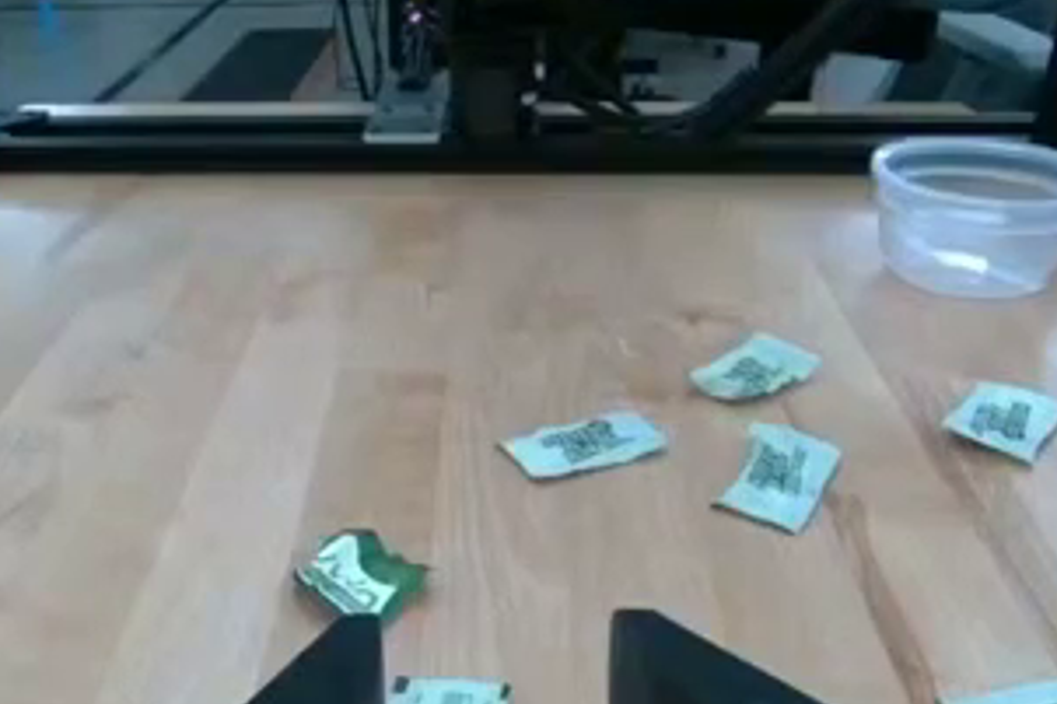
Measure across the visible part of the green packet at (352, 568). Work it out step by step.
True size ≈ 3.4 cm
Endpoints: (321, 547), (404, 605)
Apparent size = √((404 - 321)² + (605 - 547)²) = 101 px
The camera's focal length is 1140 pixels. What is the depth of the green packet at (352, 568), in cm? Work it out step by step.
Distance = focal length × true size / apparent size = 1140 × 3.4 / 101 = 38.4 cm
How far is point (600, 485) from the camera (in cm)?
42.2
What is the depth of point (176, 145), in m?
0.757
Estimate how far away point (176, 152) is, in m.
0.759
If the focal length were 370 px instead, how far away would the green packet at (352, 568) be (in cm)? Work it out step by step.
Distance = focal length × true size / apparent size = 370 × 3.4 / 101 = 12.5 cm
